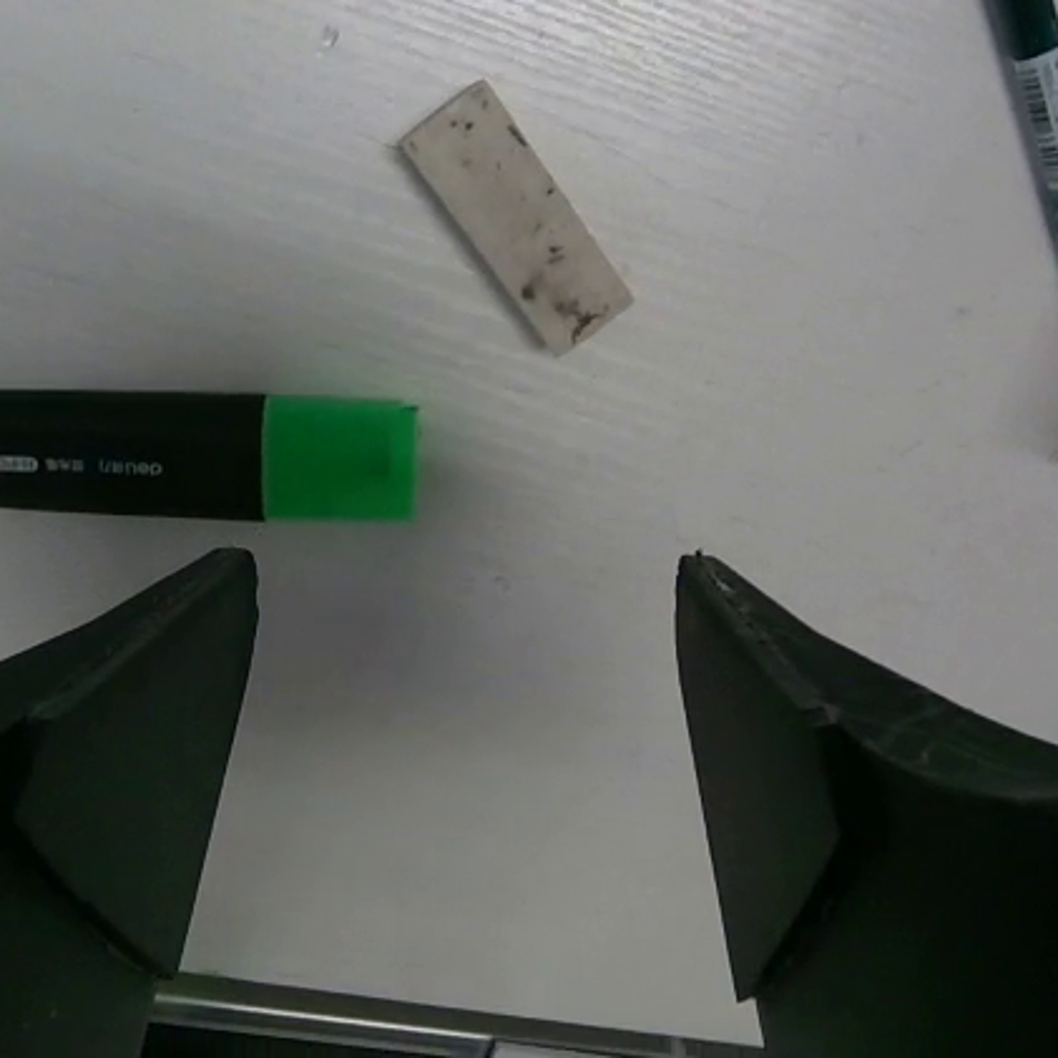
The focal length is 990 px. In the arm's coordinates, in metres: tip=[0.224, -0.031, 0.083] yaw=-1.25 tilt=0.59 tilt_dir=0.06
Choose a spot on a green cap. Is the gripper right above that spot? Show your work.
Green cap: at (340, 456)
Spot straight below the gripper: (423, 449)
Gap right in the image ~ -0.018 m
Gap up in the image ~ 0.001 m
Image right, in the arm's axes = (cos(yaw), sin(yaw)) = (cos(-1.25), sin(-1.25)) = (0.315, -0.949)
Image up, in the arm's axes = (-sin(yaw), cos(yaw)) = (0.949, 0.315)
Move = gap right * image right + gap up * image up = -0.018 * (0.315, -0.949) + 0.001 * (0.949, 0.315) = (-0.005, 0.017) m
Target = tip + move = (0.224, -0.031) + (-0.005, 0.017) = (0.219, -0.014) m
Distance to move = sqrt((-0.005)**2 + 0.017**2) = 0.018 m
Lined up (within 0.02 m)? 0.018 < 0.02, so yes
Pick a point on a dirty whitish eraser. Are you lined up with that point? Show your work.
Dirty whitish eraser: at (473, 154)
Spot straight below the gripper: (423, 449)
Gap right in the image ~ 0.010 m
Gap up in the image ~ 0.060 m
Image right, in the arm's axes = (cos(yaw), sin(yaw)) = (cos(-1.25), sin(-1.25)) = (0.315, -0.949)
Image up, in the arm's axes = (-sin(yaw), cos(yaw)) = (0.949, 0.315)
Move = gap right * image right + gap up * image up = 0.010 * (0.315, -0.949) + 0.060 * (0.949, 0.315) = (0.060, 0.009) m
Target = tip + move = (0.224, -0.031) + (0.060, 0.009) = (0.284, -0.022) m
Distance to move = sqrt(0.060**2 + 0.009**2) = 0.061 m
Lined up (within 0.02 m)? 0.061 >= 0.02, so no
